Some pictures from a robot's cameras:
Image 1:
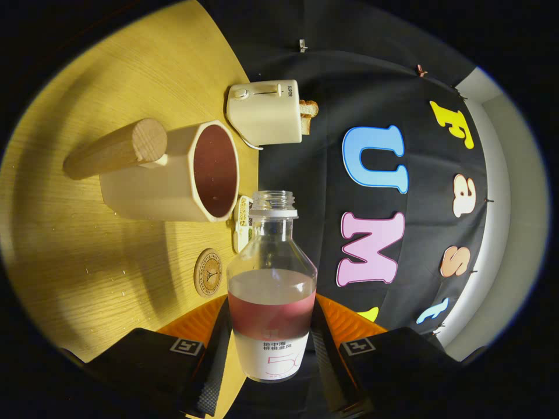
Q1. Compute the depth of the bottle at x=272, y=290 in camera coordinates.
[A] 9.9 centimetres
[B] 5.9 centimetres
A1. [A]

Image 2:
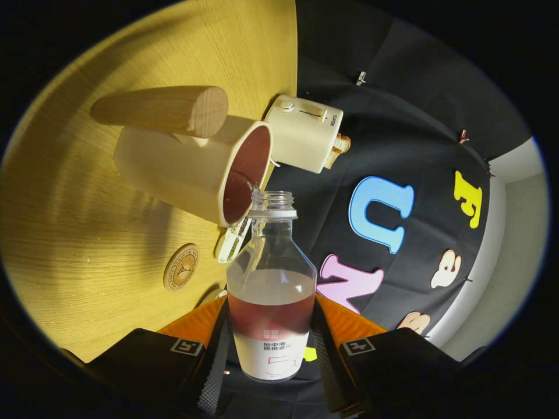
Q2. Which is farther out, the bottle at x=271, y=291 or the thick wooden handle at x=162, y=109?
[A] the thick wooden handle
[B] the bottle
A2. [B]

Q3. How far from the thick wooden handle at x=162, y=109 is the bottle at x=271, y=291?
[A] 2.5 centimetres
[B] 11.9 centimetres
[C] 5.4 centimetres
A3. [B]

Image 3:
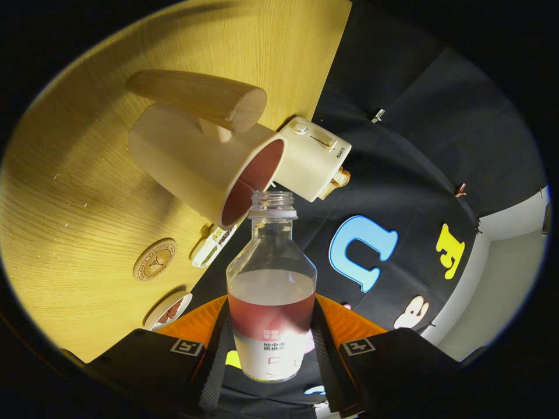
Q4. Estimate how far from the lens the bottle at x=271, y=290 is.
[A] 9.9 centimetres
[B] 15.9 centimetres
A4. [A]

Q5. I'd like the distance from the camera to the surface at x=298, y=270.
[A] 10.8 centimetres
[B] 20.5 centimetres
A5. [A]

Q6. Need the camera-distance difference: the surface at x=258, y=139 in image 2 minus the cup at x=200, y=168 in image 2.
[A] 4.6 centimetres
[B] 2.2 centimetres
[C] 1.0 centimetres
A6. [A]

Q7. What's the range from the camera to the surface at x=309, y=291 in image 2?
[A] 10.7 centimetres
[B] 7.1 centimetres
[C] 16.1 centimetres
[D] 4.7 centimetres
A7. [A]

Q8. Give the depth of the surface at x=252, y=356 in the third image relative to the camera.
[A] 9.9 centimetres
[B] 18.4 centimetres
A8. [A]

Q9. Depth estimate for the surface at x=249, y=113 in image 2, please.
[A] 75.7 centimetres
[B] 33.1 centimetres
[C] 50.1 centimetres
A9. [B]

